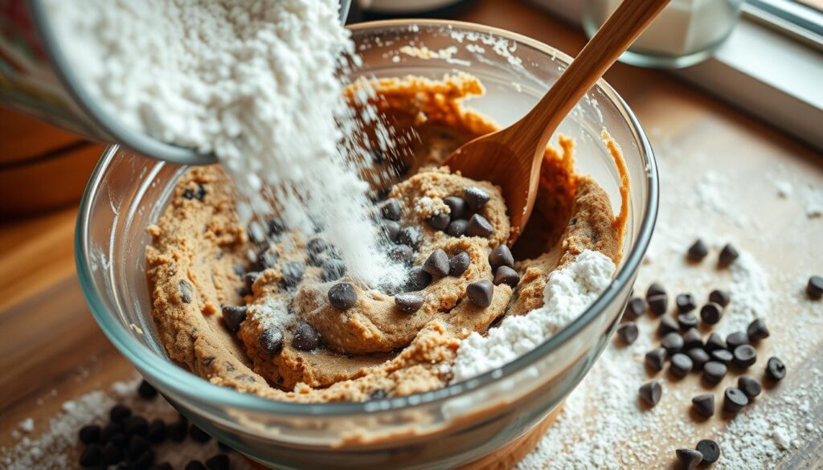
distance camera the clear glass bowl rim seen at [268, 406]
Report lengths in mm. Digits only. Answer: 422
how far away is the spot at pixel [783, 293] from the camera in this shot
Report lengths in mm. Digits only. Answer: 584
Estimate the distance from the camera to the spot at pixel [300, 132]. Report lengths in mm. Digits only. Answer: 468
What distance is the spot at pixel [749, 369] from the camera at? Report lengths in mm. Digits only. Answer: 555
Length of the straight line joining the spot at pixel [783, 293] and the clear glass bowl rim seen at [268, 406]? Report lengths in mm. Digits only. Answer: 298
